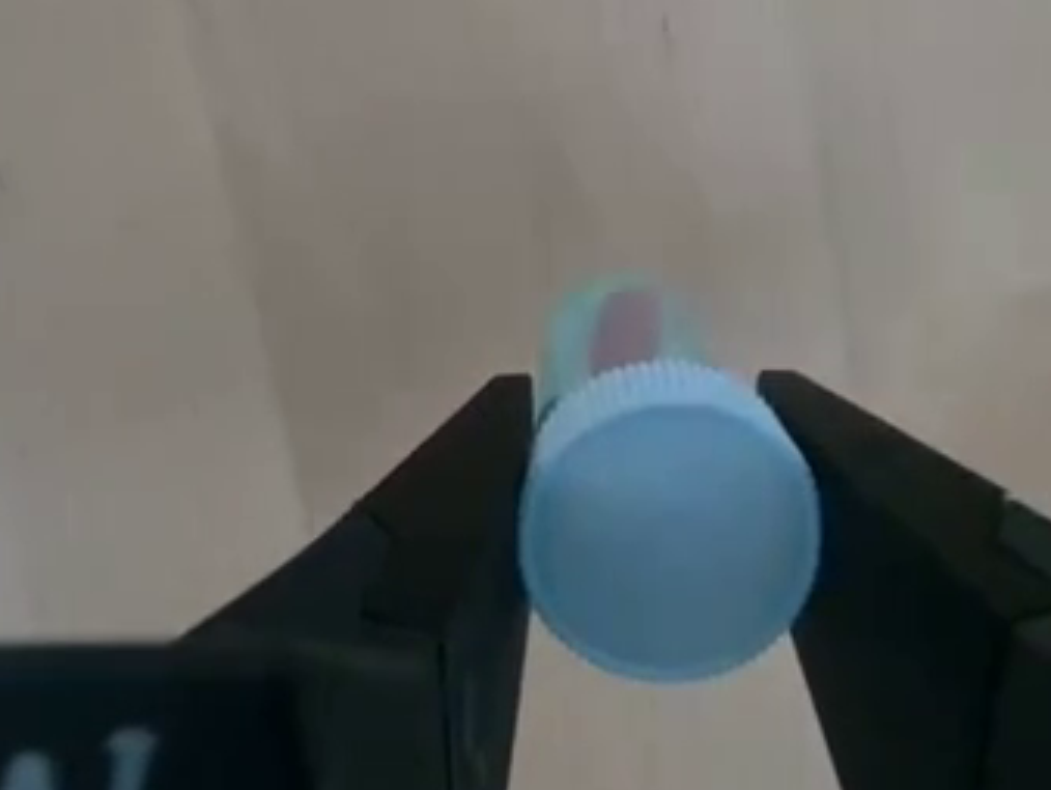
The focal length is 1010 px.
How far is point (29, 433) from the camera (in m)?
0.163
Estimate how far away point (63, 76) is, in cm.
15.5
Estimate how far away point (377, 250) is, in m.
0.161
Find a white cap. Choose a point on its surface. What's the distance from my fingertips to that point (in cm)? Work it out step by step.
Where the fingertips would meet: pixel (660, 424), depth ≈ 10.9 cm
White cap: pixel (670, 533), depth ≈ 8.4 cm
Forward = object depth - fingertip depth = 8.4 - 10.9 = -2.5 cm
Right of the fingertips ≈ -0.2 cm
Down from the fingertips ≈ 0.5 cm
Straight-line distance = √(forward² + right² + down²) = √((-2.5)² + (-0.2)² + 0.5²) = 2.6 cm
